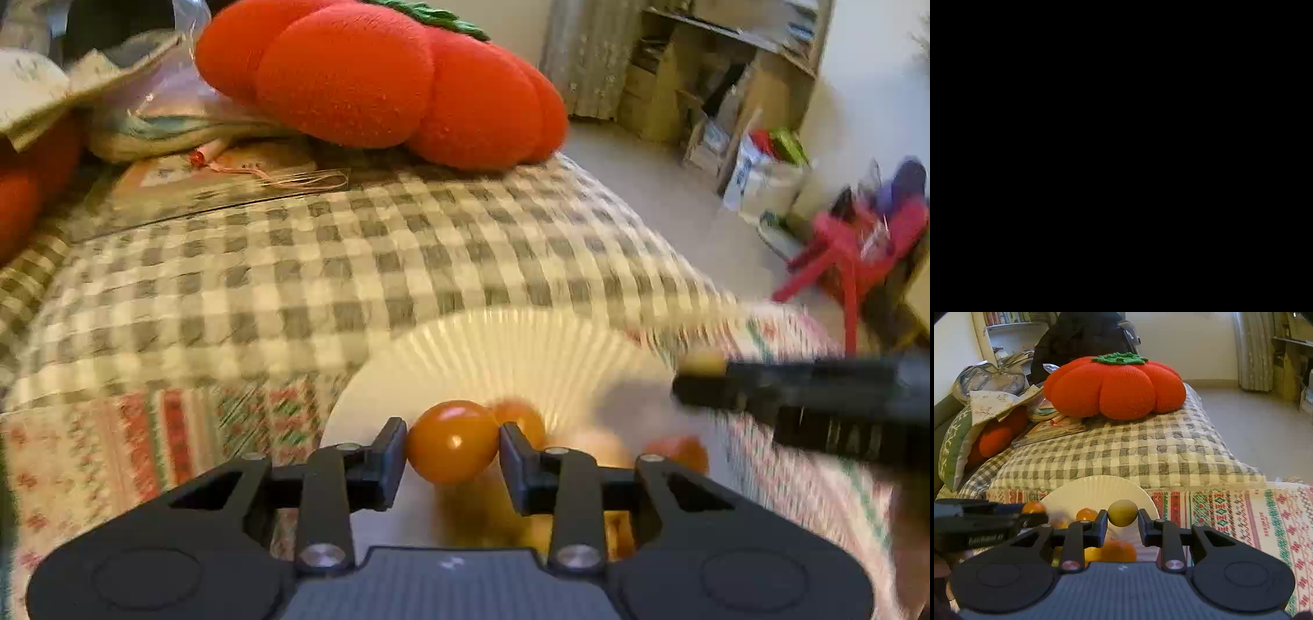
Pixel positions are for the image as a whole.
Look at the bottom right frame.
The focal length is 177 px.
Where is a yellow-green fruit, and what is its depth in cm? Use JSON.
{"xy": [1123, 512], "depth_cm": 12.5}
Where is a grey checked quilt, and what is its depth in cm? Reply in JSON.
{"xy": [1123, 447], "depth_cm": 27.6}
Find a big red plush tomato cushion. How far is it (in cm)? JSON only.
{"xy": [1114, 388], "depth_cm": 28.9}
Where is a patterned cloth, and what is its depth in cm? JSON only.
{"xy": [1242, 516], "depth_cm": 19.2}
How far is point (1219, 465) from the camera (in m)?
0.223
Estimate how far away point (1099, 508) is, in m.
0.240
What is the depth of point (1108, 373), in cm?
29.7
